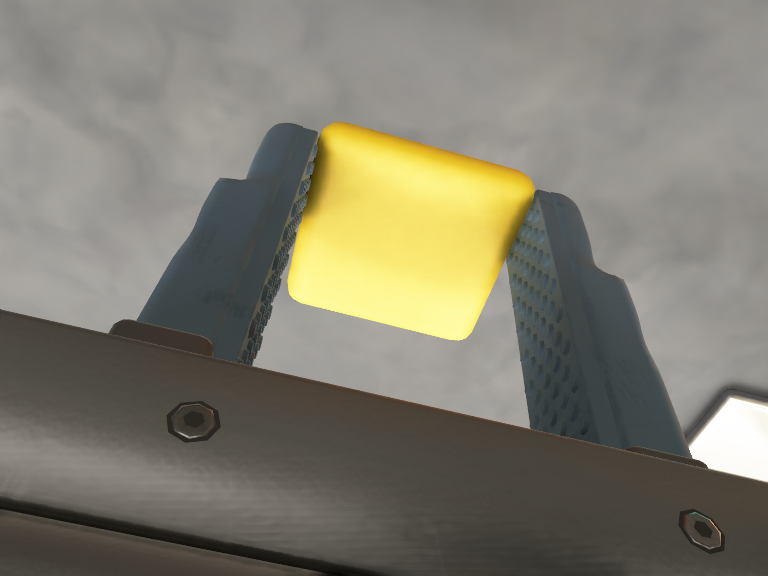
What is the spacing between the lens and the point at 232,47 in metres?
0.22

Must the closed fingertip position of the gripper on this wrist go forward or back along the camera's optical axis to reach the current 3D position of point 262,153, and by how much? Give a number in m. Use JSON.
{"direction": "back", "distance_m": 0.023}

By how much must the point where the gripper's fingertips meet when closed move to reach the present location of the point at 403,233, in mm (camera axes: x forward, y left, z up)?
(-1, 3, -9)

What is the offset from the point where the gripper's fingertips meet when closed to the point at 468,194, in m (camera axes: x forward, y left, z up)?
(-0.008, -0.011, -0.001)

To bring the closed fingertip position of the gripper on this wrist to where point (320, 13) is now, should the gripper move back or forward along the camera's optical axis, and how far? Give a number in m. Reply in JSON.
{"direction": "forward", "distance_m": 0.062}

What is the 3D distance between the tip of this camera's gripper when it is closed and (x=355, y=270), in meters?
0.02

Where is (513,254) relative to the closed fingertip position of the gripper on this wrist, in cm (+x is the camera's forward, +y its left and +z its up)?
(0.2, -2.3, -1.3)

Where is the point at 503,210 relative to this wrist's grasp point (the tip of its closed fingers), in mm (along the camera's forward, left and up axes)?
(-7, -19, -4)

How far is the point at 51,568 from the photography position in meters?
0.05

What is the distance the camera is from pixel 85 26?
22.0 cm

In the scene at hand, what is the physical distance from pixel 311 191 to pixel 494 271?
47 millimetres

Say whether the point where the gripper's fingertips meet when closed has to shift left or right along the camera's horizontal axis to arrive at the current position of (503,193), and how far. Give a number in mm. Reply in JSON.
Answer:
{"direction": "right", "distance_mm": 18}

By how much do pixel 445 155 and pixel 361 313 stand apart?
47 millimetres

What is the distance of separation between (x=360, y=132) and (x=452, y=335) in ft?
0.19

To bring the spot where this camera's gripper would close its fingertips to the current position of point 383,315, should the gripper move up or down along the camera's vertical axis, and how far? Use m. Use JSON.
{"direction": "down", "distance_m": 0.028}

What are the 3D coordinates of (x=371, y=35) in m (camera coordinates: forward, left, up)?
(0.216, 0.004, 0.084)

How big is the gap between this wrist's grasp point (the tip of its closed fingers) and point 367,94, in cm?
9.1

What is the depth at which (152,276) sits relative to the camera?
11.14 inches

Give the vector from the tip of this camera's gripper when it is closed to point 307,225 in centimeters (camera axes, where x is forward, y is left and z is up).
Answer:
(0.1, 2.5, -0.7)

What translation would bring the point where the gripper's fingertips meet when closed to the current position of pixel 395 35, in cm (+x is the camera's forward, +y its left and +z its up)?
(6.4, 0.4, 6.2)
